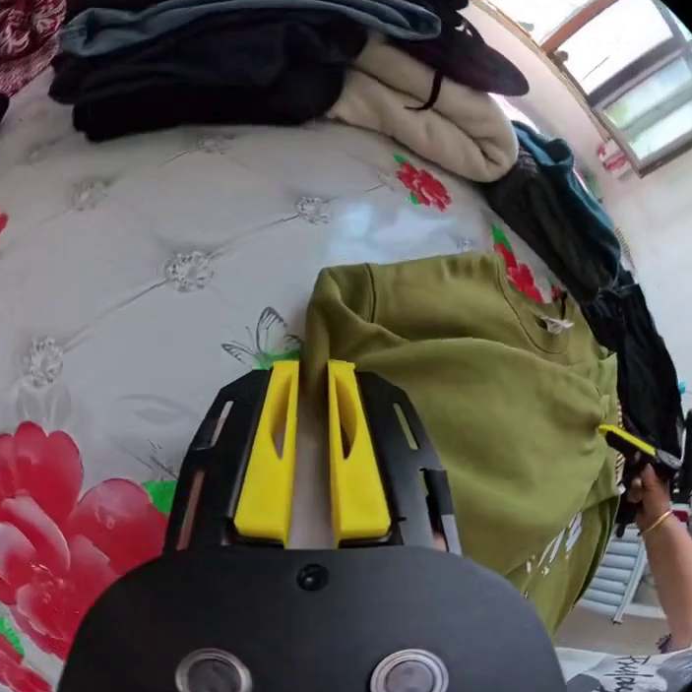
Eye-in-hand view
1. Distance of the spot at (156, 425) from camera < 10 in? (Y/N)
Y.
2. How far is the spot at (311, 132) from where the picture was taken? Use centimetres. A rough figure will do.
Approximately 25 cm.
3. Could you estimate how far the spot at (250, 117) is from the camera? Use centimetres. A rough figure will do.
Approximately 21 cm.
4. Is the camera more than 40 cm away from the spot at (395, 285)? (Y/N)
N.
